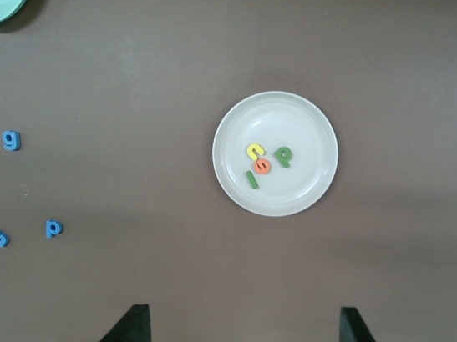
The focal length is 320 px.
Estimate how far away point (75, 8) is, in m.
0.501
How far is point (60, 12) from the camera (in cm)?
50.4
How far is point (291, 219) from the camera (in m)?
0.560
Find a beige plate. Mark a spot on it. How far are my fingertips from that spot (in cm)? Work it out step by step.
Where the fingertips would meet: pixel (248, 314), depth ≈ 16.4 cm
Beige plate: pixel (302, 128), depth ≈ 51.7 cm
Ahead = object depth - fingertip depth = 51.7 - 16.4 = 35.3 cm
Right of the fingertips ≈ 6.4 cm
Down from the fingertips ≈ -16.9 cm
Distance = √(ahead² + right² + down²) = √(35.3² + 6.4² + (-16.9)²) = 39.7 cm
